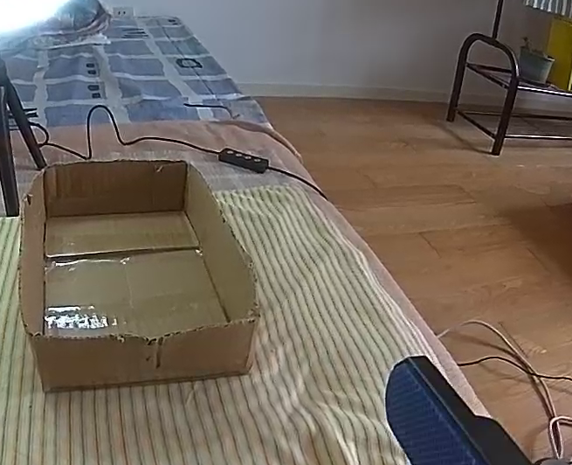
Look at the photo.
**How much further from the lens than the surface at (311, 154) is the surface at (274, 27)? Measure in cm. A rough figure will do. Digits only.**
27

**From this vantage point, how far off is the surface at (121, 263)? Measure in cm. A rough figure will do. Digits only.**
50

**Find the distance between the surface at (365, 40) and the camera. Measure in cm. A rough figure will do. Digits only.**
205

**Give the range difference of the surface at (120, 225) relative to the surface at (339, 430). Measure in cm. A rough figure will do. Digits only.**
18

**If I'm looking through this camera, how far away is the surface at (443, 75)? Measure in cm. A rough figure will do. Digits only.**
224

